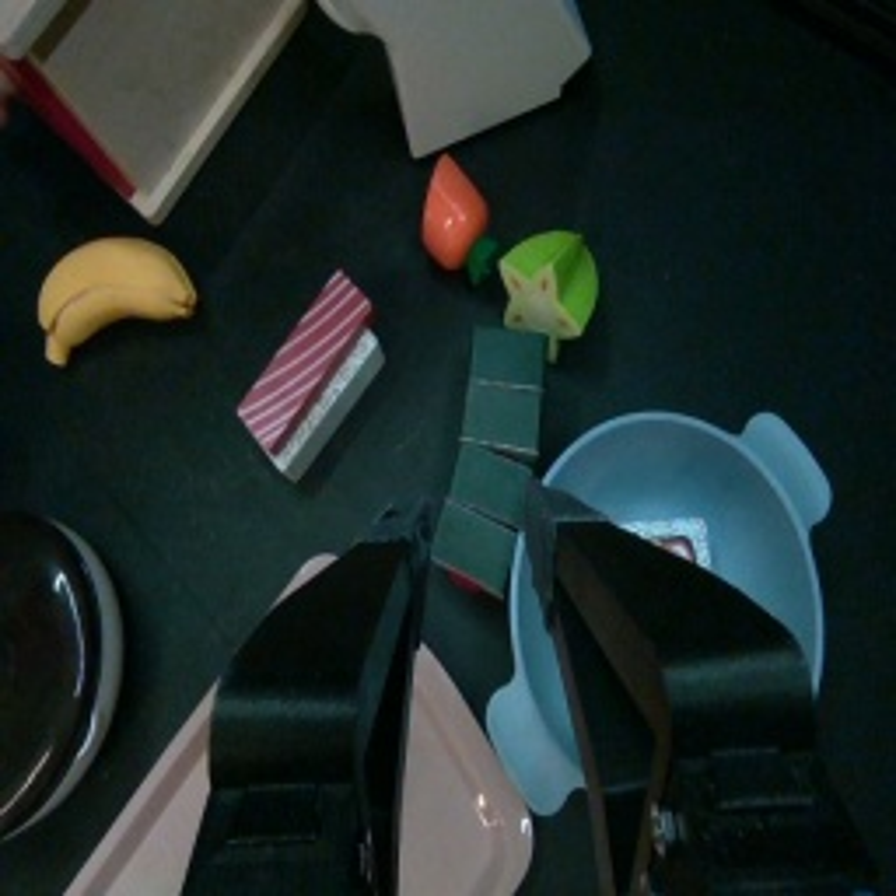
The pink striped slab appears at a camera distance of 282 millimeters.
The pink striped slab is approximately 27 millimeters in width.
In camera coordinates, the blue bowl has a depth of 239 millimeters.
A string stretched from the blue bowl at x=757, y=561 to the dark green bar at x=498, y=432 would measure 121 millimeters.
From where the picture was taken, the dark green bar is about 257 millimeters away.
